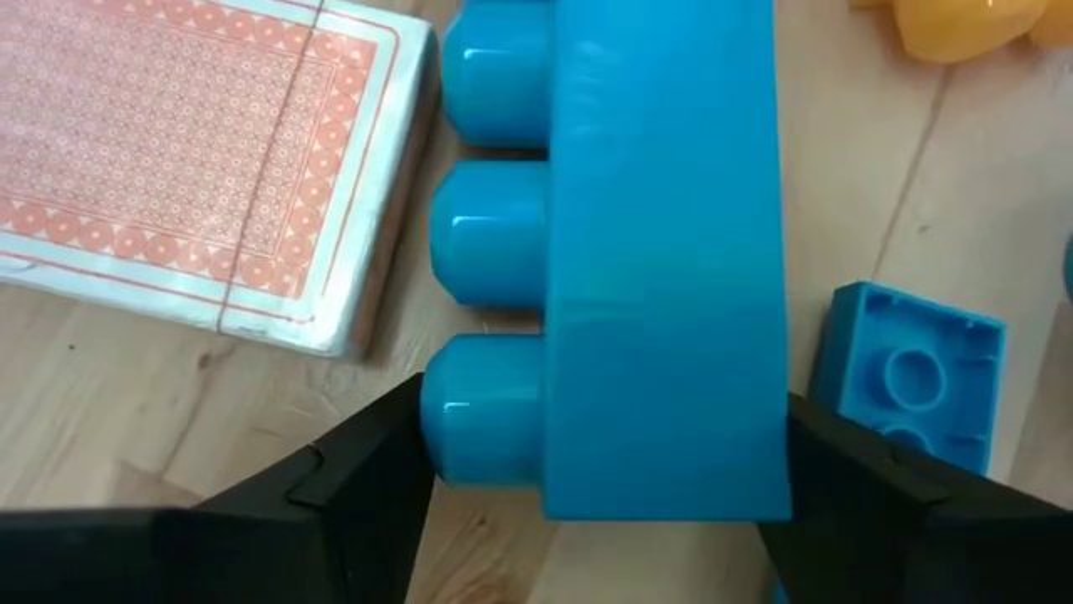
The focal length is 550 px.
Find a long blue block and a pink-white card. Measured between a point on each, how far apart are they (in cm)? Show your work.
Long blue block: pixel (621, 410), depth ≈ 8.3 cm
Pink-white card: pixel (207, 118), depth ≈ 9.7 cm
Offset across the image ≈ 8.8 cm
Depth offset = 9.7 − 8.3 = 1.4 cm
Straight-line distance = √(offset across the image² + depth offset²) = √(8.8² + 1.4²) = 8.9 cm
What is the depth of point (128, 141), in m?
0.095
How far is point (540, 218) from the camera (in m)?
0.090
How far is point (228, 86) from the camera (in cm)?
9.8
